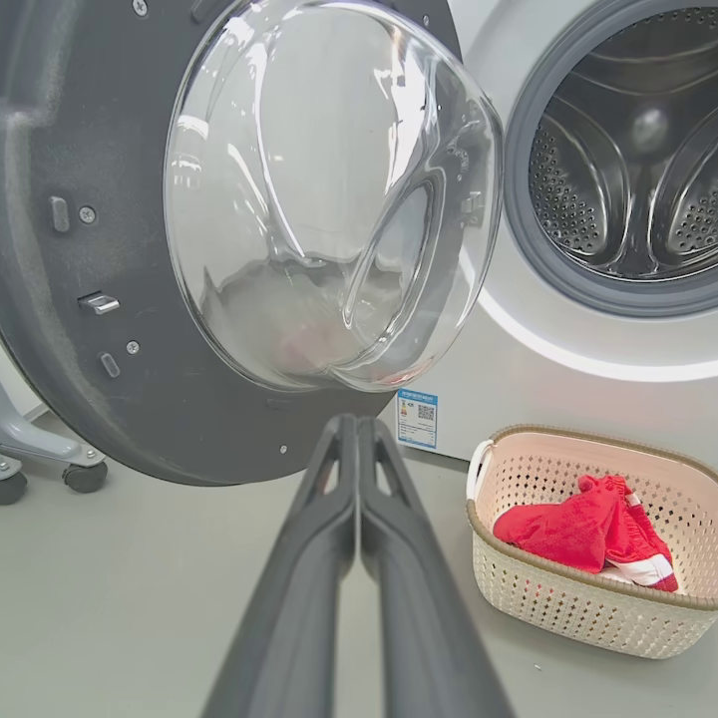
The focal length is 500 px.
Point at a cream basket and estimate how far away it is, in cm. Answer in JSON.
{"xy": [642, 621], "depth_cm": 44.4}
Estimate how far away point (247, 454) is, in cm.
36.5
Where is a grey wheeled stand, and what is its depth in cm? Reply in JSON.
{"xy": [4, 432], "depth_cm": 77.5}
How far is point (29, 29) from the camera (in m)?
0.191
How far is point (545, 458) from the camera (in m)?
0.639
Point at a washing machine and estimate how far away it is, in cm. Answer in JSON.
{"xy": [656, 187], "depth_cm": 74.1}
